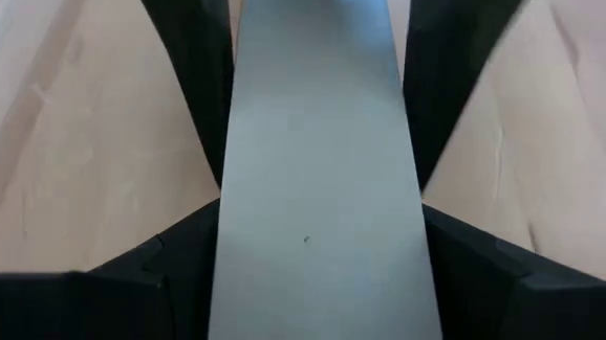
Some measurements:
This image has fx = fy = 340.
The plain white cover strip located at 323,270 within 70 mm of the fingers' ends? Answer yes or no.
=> yes
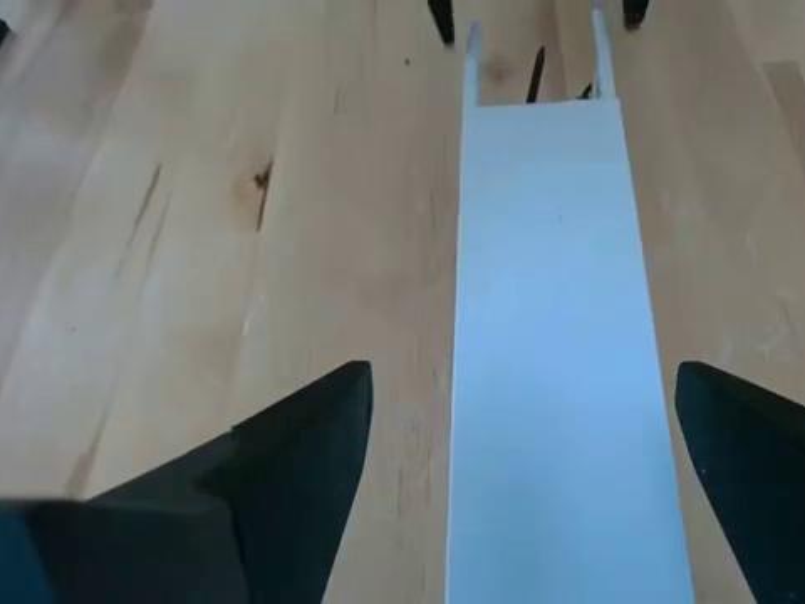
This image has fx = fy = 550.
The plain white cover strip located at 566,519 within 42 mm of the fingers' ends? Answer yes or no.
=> yes
